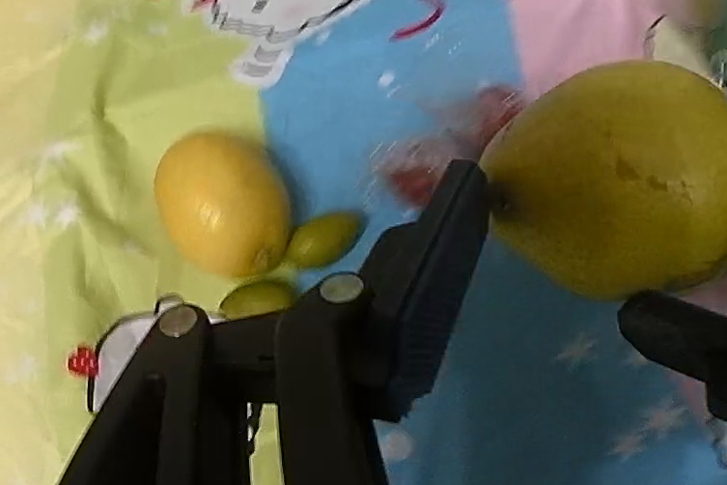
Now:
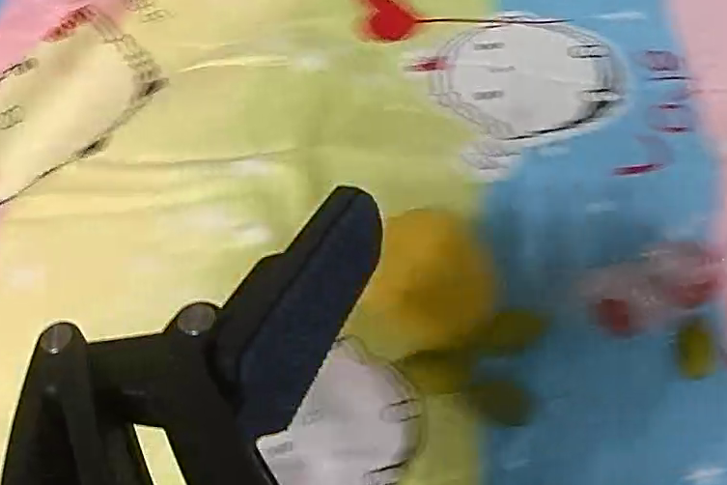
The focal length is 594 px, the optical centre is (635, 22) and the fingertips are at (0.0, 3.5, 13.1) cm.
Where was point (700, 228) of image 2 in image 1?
[496, 68]
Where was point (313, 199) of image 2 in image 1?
[112, 161]
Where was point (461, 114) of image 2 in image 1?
[235, 31]
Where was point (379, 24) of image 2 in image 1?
out of view
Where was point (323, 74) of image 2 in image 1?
[106, 41]
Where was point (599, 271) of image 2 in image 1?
[390, 142]
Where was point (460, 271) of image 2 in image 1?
[243, 184]
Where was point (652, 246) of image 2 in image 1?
[444, 101]
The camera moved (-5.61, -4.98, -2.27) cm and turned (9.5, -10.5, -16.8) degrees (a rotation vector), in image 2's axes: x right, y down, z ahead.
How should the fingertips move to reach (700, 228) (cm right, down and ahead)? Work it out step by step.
Same point in image 1: (496, 68)
Lens distortion: small
Corrected for the turn = (496, 68) rotated by (-9.5, 10.5, 16.8) degrees = (583, 139)
Shift in x = 583 - 700 = -117 px
Pixels from centre = 583 - 635 = -52 px
Depth = (focal length * move right - pixels from centre * move ahead) / shift = (594 * (-5.61) - (-52) * (-2.27)) / (-117) = (-3332.34 - 118.04) / (-117) = -3450.38 / (-117) = 29.5 cm
Right of the camera ~ 3.4 cm
Down from the camera ~ 10.7 cm
Offset = (right, down, depth) - fingertips = (3.4, 10.7, 29.5) - (0.0, 3.5, 13.1) = (3.4, 7.2, 16.4) cm
Is that point where the fingertips would close? no
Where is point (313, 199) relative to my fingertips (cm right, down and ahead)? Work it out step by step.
Same point in image 1: (112, 161)
Lens distortion: too large to triangulate
Estimated depth ~ 22.2 cm
Right of the camera ~ -14.0 cm
Down from the camera ~ 7.7 cm
Offset = (right, down, depth) - fingertips = (-14.0, 7.7, 22.2) - (0.0, 3.5, 13.1) = (-14.0, 4.2, 9.1) cm
Is that point where the fingertips would close? no
